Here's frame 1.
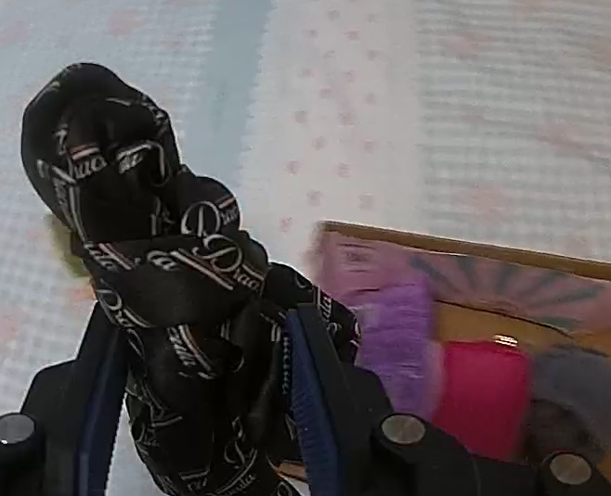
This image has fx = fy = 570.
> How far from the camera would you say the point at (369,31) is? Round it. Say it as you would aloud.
Sixty centimetres
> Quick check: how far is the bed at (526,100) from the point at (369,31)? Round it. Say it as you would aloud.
Nineteen centimetres
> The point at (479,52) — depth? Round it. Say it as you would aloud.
Fifty-eight centimetres
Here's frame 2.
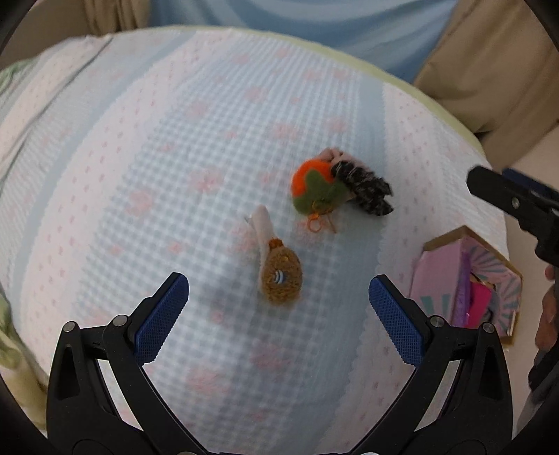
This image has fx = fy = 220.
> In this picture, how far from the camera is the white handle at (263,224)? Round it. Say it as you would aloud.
Twenty-seven centimetres
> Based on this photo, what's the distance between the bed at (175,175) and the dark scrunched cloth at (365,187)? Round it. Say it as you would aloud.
Twenty-seven centimetres
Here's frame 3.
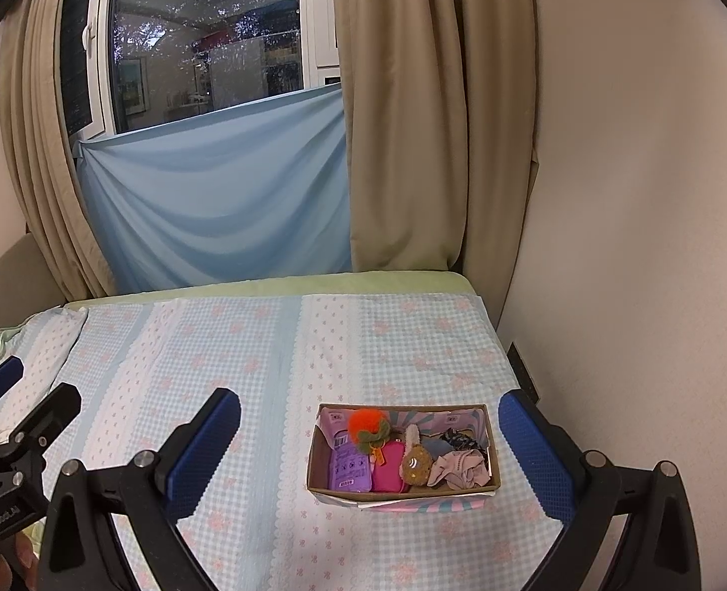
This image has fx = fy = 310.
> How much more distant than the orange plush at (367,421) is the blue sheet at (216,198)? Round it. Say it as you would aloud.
Fifty-four centimetres
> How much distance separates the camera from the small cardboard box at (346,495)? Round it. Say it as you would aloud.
Forty-one centimetres
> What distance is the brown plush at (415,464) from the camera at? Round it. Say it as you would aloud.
Forty-five centimetres
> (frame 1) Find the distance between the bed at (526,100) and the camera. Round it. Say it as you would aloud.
Fifty-four centimetres
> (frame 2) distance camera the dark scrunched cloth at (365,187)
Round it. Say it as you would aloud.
Twenty-eight centimetres
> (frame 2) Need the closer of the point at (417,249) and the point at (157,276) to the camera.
The point at (157,276)
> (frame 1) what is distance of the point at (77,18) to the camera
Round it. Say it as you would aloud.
Sixty-six centimetres
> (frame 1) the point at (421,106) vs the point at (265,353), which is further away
The point at (421,106)
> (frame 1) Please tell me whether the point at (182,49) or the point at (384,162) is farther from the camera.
The point at (182,49)
